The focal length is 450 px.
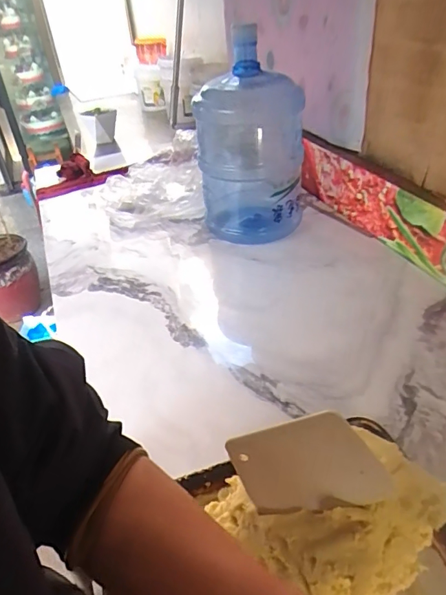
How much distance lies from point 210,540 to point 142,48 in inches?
111.56

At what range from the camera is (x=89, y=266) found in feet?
3.875

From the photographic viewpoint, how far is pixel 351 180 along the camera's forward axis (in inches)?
48.04

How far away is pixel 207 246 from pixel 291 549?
0.927 m

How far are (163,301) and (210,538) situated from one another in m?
0.759

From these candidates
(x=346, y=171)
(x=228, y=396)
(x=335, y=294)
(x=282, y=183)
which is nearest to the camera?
(x=228, y=396)

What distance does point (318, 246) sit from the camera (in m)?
1.164

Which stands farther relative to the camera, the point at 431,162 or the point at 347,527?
the point at 431,162

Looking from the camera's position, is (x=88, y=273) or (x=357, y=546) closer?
(x=357, y=546)

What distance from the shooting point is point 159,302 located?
3.367 ft

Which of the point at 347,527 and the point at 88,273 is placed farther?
the point at 88,273

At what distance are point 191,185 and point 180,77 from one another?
32.69 inches

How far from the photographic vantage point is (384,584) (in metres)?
0.398

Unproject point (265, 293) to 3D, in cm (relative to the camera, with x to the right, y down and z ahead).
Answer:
(9.4, -0.9, 100.2)

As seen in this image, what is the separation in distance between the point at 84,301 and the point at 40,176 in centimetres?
101.7

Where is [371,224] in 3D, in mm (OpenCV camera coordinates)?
(390, -192, 1185)

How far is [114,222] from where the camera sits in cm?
135.1

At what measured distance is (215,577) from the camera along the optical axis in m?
0.272

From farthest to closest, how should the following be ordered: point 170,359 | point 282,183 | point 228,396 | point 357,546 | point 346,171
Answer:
point 346,171
point 282,183
point 170,359
point 228,396
point 357,546

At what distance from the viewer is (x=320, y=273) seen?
1074 mm

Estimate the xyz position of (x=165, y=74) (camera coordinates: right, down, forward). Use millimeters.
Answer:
(-260, -1017, 2060)

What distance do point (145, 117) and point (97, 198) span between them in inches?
48.38

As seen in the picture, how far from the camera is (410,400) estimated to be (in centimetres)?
74.1
